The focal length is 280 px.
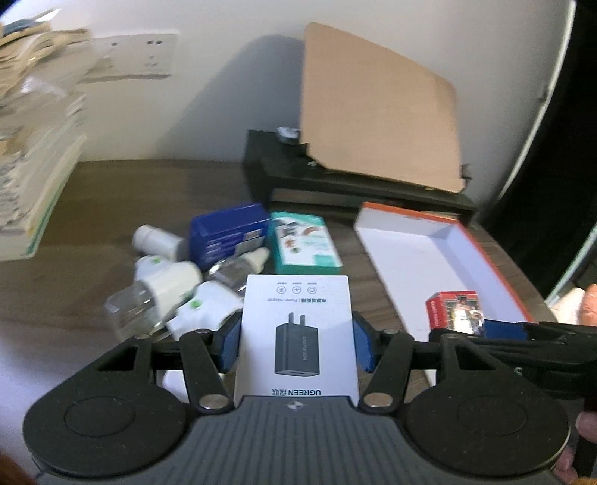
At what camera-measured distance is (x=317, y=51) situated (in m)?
0.367

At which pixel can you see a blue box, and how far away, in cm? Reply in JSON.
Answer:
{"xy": [227, 235], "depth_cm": 28.0}

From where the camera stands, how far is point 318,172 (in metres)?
0.388

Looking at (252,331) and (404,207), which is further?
(404,207)

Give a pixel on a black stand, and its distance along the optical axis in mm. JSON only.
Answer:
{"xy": [335, 183], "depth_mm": 382}

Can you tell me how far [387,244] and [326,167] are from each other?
0.516 ft

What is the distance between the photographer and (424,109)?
1.525 ft

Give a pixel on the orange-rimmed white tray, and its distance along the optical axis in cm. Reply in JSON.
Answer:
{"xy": [421, 261], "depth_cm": 42.5}

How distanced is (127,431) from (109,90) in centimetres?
54.6

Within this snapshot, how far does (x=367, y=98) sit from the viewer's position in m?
0.413

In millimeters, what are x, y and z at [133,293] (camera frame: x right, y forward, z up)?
(-132, 194, -31)

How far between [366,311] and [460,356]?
241mm

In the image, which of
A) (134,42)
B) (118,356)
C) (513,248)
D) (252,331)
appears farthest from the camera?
(513,248)

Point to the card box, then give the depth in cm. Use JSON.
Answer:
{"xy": [453, 312], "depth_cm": 19.6}

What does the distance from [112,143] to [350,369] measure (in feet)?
1.821

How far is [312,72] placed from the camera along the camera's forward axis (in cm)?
37.1

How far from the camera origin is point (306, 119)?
0.380 m

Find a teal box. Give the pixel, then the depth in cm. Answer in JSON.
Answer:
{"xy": [304, 244], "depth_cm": 33.0}

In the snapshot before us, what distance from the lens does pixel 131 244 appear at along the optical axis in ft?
0.973

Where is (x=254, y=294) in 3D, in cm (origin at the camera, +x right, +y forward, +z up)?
(-2.3, 14.5, -2.1)

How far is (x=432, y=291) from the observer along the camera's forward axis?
1.227 ft

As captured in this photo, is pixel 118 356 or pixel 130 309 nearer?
pixel 118 356

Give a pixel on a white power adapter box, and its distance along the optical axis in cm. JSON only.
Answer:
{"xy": [296, 310], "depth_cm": 13.9}
